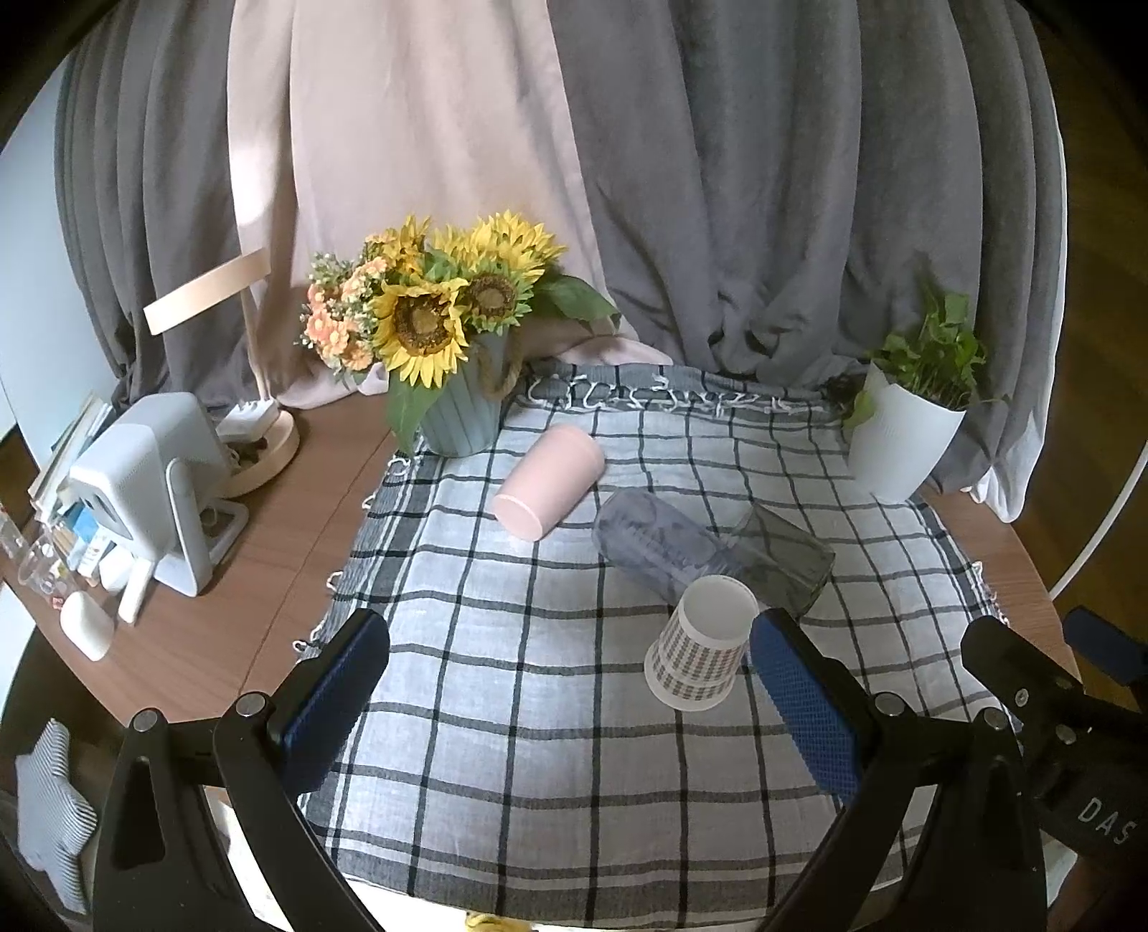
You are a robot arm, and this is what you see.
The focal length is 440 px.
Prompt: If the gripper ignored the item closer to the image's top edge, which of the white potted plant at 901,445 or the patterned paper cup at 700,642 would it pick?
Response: The patterned paper cup

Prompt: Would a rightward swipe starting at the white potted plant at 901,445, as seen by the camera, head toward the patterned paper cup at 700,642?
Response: No

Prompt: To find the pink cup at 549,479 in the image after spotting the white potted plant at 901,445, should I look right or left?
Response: Left

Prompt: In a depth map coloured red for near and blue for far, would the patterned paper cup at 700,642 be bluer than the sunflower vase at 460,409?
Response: No

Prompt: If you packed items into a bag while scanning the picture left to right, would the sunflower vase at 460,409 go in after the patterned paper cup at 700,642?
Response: No

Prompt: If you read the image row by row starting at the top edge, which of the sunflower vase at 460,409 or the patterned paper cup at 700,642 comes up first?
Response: The sunflower vase

